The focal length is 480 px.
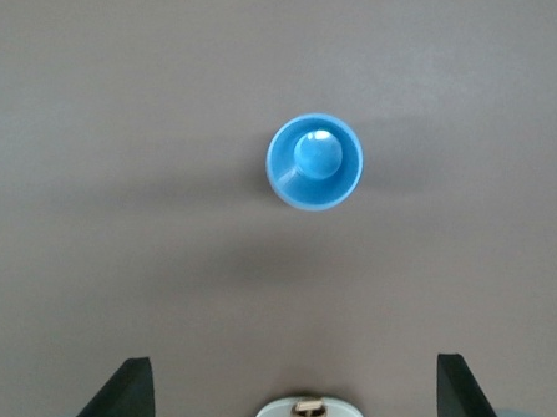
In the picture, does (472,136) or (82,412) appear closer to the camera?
(82,412)

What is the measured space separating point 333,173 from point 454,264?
17.0 cm

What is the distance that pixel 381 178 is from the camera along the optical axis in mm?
511

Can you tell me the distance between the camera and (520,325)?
20.38 inches

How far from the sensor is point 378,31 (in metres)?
0.487

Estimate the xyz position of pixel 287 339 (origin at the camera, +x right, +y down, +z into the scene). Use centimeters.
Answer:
(1.1, 14.7, 54.9)

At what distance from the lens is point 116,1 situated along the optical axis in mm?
512

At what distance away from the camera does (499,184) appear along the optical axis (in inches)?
19.55

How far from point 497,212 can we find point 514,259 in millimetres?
56

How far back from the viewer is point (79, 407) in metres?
0.589

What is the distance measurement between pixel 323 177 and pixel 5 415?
0.475m

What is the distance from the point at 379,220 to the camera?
0.518 metres

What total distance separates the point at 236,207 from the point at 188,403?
23.7cm

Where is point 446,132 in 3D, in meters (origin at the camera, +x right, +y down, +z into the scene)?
(0.179, -0.081, 0.495)

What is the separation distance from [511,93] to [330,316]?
0.310m

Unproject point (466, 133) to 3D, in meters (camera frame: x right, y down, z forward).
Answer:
(0.200, -0.079, 0.493)

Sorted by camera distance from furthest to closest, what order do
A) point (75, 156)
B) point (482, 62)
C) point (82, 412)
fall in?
1. point (75, 156)
2. point (482, 62)
3. point (82, 412)

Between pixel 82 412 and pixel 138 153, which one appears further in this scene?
pixel 138 153

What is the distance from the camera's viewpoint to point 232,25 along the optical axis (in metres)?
0.503

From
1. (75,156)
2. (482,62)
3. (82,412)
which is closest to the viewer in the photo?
(82,412)

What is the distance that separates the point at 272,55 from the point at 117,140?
19.0cm

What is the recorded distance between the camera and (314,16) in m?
0.492

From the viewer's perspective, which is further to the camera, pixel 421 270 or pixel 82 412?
pixel 421 270
